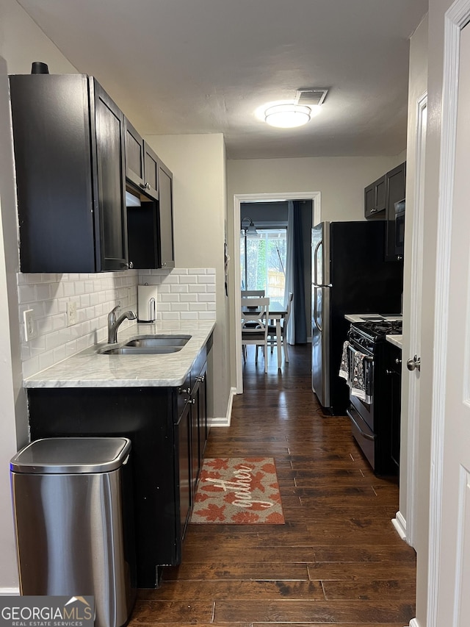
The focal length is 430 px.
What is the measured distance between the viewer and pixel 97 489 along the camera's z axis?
5.11ft

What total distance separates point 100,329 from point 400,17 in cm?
227

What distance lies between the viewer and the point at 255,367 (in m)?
6.12

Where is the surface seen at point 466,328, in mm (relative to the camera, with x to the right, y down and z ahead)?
(659, 42, 1229)

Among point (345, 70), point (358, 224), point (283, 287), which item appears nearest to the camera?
point (345, 70)

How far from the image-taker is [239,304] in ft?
15.1

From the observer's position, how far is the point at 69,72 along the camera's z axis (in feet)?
7.53

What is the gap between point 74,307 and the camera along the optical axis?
2.30 m

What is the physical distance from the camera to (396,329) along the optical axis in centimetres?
296

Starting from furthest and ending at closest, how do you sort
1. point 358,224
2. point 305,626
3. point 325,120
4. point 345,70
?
point 358,224 > point 325,120 > point 345,70 > point 305,626

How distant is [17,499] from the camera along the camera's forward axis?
5.13 feet

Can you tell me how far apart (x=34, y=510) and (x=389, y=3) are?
2439 millimetres

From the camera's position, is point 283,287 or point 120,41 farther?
point 283,287

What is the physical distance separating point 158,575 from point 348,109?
305cm

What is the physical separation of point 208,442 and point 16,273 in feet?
7.31

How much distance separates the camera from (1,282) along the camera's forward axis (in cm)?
167

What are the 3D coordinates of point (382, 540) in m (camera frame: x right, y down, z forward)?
(0.75, 1.16, 2.20)

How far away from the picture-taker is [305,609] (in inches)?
69.2

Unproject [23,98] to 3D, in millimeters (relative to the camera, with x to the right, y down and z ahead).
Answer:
(-833, -849, 1706)

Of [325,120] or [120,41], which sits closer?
[120,41]

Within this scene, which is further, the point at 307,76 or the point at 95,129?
the point at 307,76

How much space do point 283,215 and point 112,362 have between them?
6.51 metres

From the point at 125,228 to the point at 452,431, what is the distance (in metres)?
1.71
